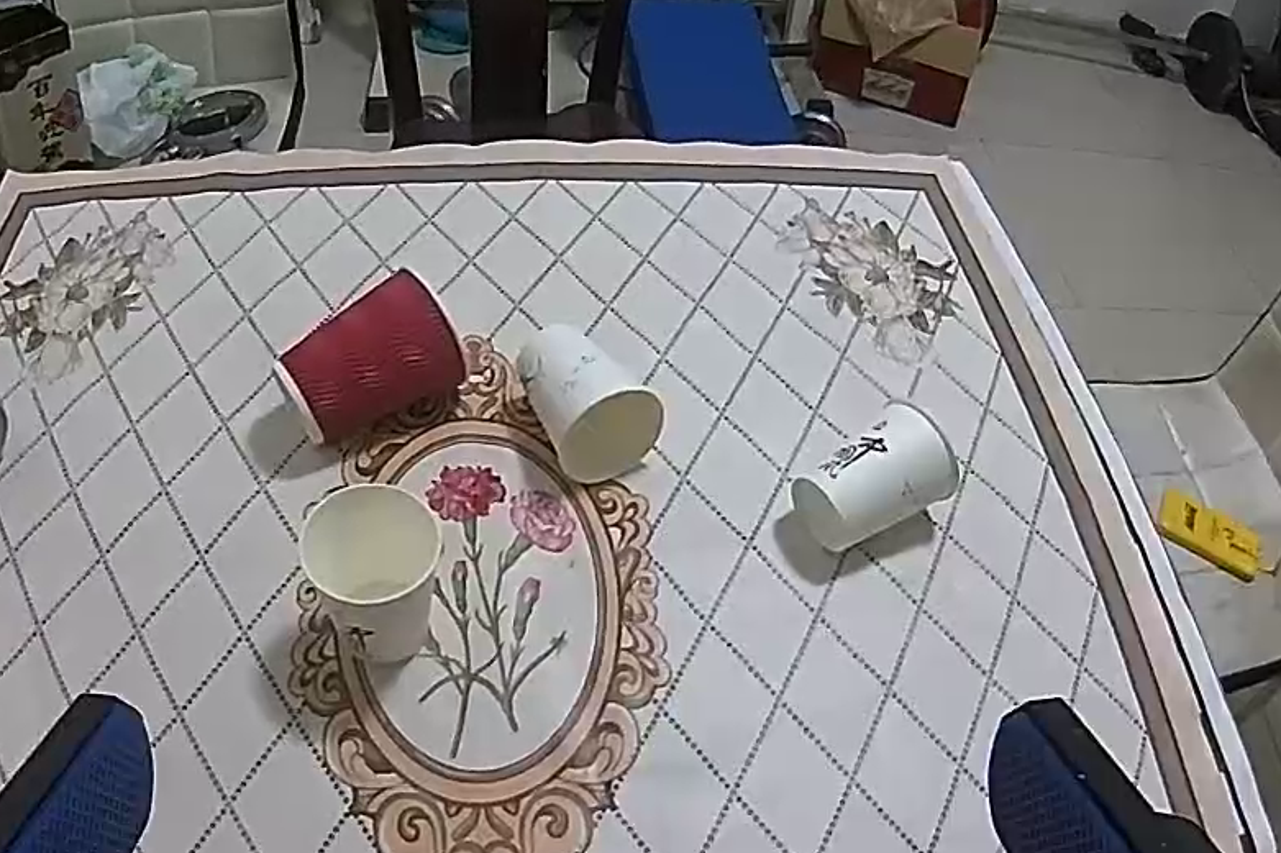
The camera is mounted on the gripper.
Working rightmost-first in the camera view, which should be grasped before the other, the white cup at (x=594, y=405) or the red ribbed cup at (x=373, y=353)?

The white cup.

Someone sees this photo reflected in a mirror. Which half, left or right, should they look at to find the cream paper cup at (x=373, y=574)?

Right.

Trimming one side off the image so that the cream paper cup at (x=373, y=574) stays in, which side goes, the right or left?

Right.

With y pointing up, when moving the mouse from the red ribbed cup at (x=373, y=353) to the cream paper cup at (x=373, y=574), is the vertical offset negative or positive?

Negative.

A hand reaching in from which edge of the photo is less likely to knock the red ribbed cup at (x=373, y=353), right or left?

Right.

